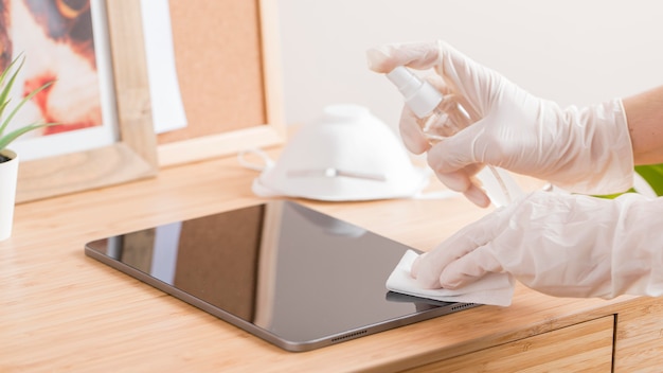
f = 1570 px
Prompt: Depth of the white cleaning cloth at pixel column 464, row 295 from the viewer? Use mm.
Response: 1107 millimeters

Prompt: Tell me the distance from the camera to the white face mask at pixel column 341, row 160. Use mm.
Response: 1382 millimeters

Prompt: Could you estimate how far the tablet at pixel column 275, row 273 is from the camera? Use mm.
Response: 1166 millimeters

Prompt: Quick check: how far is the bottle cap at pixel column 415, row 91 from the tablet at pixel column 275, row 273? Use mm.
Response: 174 millimeters

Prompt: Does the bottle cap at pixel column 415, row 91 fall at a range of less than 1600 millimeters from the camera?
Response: Yes

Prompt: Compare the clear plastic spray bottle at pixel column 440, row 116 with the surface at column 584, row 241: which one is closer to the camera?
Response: The surface at column 584, row 241

